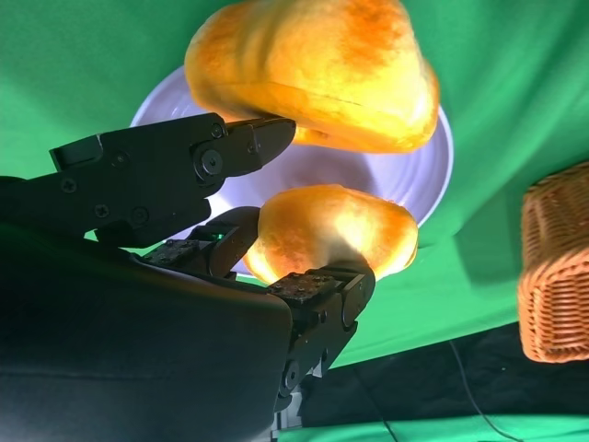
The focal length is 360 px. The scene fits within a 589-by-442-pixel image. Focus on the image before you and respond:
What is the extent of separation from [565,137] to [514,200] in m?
0.059

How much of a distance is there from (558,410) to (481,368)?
0.400 ft

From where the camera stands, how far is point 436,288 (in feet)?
1.219

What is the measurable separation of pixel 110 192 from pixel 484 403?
0.744 meters

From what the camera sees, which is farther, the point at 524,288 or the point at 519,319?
the point at 519,319

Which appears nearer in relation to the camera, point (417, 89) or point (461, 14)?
point (417, 89)

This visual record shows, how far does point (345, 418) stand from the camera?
0.719m

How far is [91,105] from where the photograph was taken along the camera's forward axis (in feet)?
0.631

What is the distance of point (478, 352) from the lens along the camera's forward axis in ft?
2.231

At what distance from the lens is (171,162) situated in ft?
0.341

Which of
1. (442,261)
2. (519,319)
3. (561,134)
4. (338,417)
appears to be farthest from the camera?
(338,417)

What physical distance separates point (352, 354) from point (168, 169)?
450 millimetres

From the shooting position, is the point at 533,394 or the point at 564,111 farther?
the point at 533,394

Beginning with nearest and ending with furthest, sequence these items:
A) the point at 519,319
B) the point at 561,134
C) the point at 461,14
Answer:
1. the point at 461,14
2. the point at 561,134
3. the point at 519,319

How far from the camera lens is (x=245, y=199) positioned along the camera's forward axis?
0.802 ft

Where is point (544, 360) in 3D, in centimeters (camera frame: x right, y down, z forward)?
(21.9, 12.5, 31.5)

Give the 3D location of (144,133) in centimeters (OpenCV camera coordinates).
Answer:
(-4.2, -2.3, 9.6)

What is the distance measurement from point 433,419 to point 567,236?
0.577 metres

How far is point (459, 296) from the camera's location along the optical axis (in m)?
0.387

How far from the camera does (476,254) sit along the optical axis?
330 mm

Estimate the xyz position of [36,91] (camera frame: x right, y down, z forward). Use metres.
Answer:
(-0.136, -0.067, 0.184)

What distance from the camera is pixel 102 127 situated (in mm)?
203

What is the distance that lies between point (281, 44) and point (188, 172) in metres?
0.049
